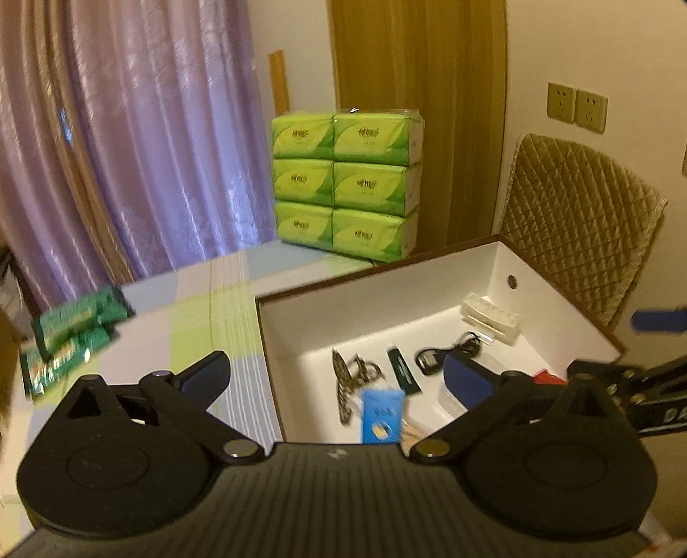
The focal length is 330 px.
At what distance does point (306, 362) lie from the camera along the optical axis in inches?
16.59

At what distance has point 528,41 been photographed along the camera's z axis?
1.856ft

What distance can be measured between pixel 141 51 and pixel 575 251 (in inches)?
63.05

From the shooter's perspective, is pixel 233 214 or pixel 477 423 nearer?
pixel 477 423

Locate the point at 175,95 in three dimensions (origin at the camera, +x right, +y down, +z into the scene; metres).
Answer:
(-0.673, -0.740, 1.045)

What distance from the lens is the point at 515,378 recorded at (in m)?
0.088

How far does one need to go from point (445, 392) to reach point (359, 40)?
618mm

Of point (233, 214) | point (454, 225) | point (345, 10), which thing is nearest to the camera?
point (345, 10)

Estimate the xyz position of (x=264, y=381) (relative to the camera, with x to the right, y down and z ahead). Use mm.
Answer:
(-101, 134, 404)

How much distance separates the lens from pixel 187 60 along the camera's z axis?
38.66 inches

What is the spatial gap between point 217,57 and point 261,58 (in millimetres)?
206

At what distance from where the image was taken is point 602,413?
0.062 metres

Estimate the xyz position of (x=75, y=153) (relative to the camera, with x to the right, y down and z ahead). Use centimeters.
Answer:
(-107.3, -50.2, 91.7)

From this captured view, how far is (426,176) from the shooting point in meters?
0.751

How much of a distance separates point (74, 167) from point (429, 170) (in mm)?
1336

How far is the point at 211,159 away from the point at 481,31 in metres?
1.132

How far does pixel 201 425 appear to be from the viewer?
0.216 feet

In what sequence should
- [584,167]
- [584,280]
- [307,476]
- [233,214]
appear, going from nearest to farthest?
1. [307,476]
2. [584,167]
3. [584,280]
4. [233,214]

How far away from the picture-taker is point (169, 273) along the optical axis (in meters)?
0.614

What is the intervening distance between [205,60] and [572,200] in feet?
4.361

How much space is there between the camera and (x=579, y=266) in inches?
24.51

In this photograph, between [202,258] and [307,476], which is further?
[202,258]

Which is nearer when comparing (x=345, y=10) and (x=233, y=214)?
(x=345, y=10)
